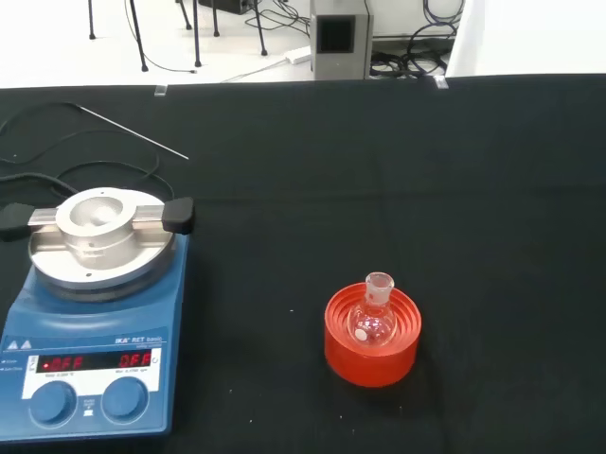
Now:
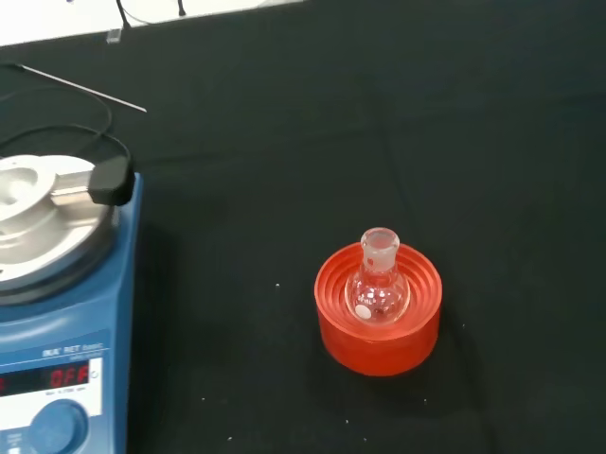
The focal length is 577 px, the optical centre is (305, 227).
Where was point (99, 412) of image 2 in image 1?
[157, 389]
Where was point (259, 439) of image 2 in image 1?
[273, 424]
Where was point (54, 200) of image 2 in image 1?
[134, 224]
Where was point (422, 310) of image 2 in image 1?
[405, 338]
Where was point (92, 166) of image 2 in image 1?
[161, 202]
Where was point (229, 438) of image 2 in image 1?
[250, 421]
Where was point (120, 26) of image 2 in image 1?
[166, 83]
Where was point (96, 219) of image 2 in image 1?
[163, 243]
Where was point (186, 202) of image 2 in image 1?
[219, 237]
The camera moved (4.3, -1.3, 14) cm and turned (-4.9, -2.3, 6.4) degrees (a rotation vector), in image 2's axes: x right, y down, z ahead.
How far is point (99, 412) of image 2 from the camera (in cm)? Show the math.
Same point in image 1: (157, 389)
Lens distortion: small
With the camera's turn undone = (157, 389) rotated by (4.9, 2.3, -6.4) degrees = (200, 349)
Parallax in x = 200 − 99 = 101 px
Pixels from centre = 200 − 305 = -105 px
Depth = (focal length × move right − pixels from centre × move ahead) / parallax = (577 × 4.3 − (-105) × 14) / 101 = (2481.1 − (-1470)) / 101 = 3951.1 / 101 = 39.1 cm
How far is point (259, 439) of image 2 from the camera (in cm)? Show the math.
Same point in image 1: (273, 424)
Lens distortion: small
With the camera's turn undone = (273, 424) rotated by (4.9, 2.3, -6.4) degrees = (316, 371)
Parallax in y = 371 − 439 = -68 px
Pixels from centre = 371 − 227 = 144 px
Depth = (focal length × move down − pixels from centre × move ahead) / parallax = (577 × (-1.3) − 144 × 14) / (-68) = (-750.1 − 2016) / (-68) = -2766.1 / (-68) = 40.7 cm
